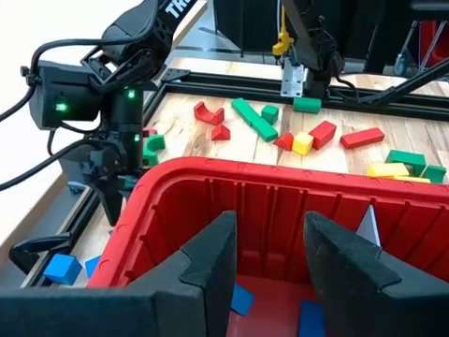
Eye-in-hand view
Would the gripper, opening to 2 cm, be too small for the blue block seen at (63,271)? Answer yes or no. yes
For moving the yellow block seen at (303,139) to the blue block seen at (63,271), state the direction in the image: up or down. down
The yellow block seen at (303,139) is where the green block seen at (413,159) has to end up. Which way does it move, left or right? left
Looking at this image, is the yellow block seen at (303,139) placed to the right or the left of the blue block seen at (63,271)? right
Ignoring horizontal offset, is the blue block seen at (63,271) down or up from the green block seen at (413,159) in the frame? down
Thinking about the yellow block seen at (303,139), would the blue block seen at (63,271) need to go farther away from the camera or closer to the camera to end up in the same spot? farther
